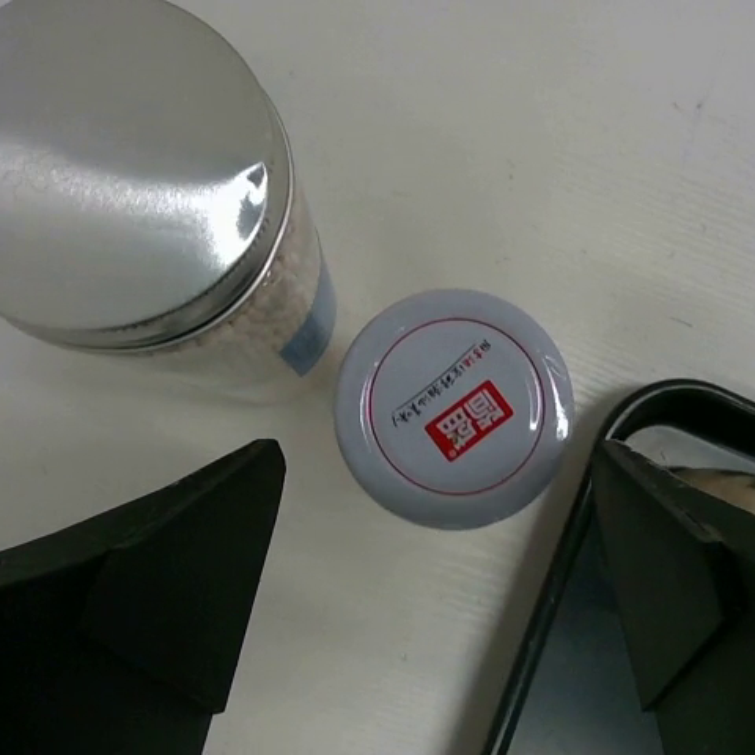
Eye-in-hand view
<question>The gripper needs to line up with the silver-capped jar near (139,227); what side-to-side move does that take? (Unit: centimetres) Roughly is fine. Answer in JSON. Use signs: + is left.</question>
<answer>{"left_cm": 5}</answer>
